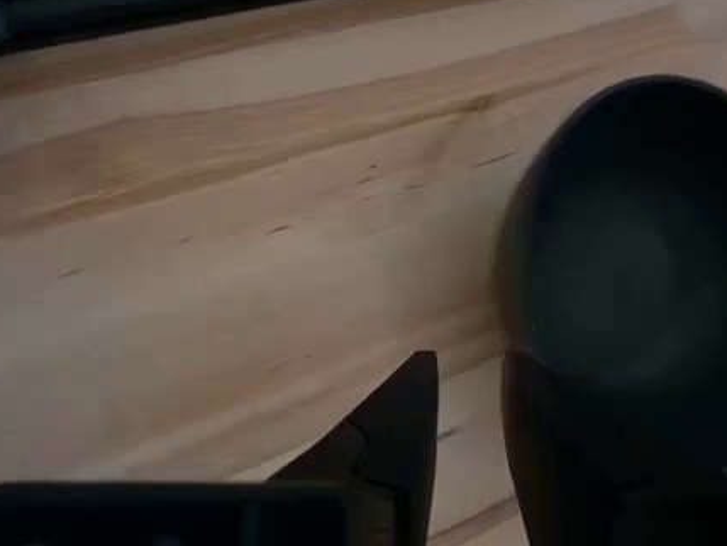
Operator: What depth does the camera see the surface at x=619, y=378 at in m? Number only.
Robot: 0.237
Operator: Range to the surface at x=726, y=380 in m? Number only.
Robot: 0.222
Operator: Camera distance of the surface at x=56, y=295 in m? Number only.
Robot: 0.217
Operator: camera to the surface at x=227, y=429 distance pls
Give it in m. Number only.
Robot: 0.221
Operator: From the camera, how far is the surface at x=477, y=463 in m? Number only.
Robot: 0.237
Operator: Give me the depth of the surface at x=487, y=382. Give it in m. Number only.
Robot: 0.244
